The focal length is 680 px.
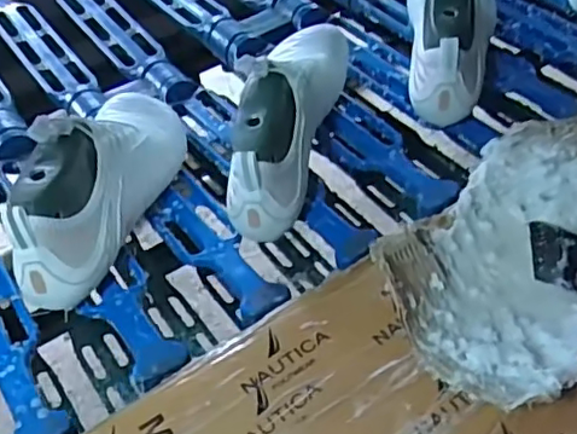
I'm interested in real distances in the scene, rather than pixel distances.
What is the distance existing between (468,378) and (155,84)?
1.782 ft

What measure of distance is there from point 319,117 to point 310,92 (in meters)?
0.030

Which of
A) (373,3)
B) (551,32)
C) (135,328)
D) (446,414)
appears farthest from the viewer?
(373,3)

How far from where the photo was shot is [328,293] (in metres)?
0.494

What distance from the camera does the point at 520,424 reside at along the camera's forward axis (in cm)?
40.9

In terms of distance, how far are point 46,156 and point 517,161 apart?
1.178 feet

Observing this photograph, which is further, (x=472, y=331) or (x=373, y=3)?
(x=373, y=3)

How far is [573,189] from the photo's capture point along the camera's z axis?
0.492 meters

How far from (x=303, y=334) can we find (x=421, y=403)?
0.304ft

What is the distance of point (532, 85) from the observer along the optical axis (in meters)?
0.714

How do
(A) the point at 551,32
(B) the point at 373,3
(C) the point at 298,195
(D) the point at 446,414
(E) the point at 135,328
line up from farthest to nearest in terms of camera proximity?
1. (B) the point at 373,3
2. (A) the point at 551,32
3. (C) the point at 298,195
4. (E) the point at 135,328
5. (D) the point at 446,414

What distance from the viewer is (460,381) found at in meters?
0.398

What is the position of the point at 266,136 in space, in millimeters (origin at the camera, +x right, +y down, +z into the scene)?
(-18, -66, 553)

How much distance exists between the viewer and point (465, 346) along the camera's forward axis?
41.8cm

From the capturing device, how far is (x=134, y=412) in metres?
0.436

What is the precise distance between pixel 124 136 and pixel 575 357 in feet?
1.346

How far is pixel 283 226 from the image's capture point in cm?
58.4

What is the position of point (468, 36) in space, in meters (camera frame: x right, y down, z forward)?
(0.173, -0.173, 0.650)

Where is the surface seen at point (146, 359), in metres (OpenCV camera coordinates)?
(-0.107, 0.107, 0.507)

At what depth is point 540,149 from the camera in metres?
0.484

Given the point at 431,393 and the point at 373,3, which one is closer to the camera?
the point at 431,393

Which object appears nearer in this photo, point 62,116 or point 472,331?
point 472,331

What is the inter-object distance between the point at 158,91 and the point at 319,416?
1.608ft
